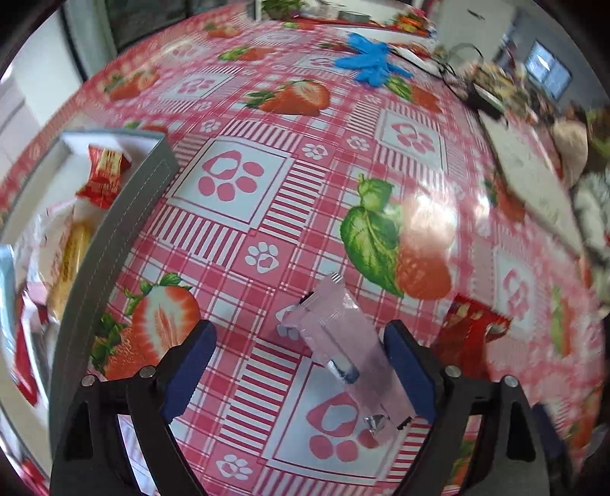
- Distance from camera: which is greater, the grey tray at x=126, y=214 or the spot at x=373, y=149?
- The spot at x=373, y=149.
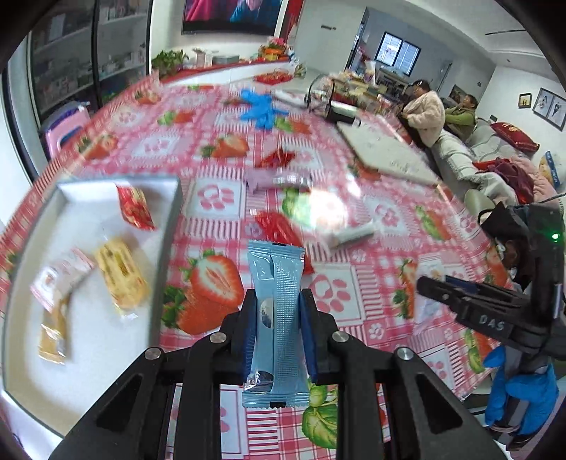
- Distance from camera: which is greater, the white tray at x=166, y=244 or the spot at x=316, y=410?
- The white tray at x=166, y=244.
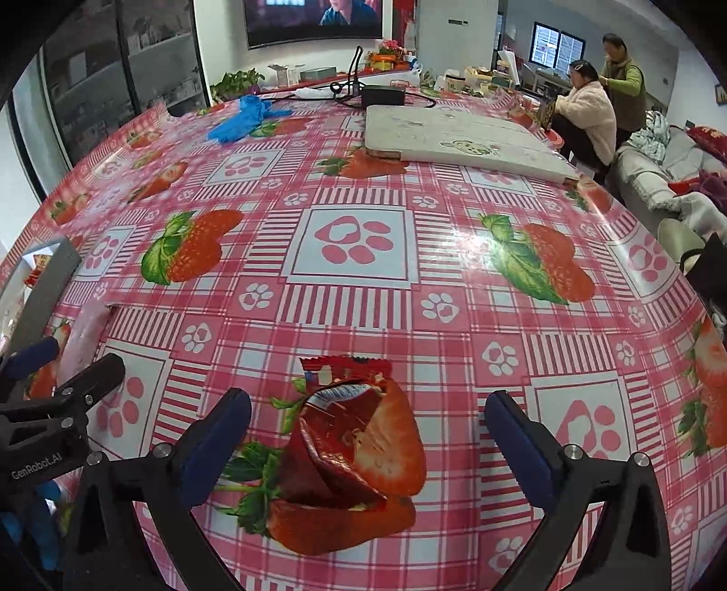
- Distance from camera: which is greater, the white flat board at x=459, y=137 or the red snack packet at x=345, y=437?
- The white flat board.
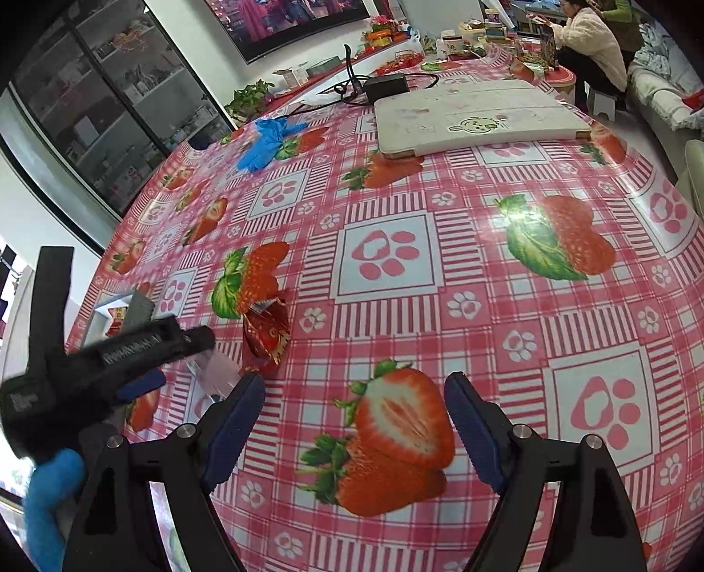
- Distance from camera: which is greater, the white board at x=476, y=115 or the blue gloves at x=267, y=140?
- The blue gloves.
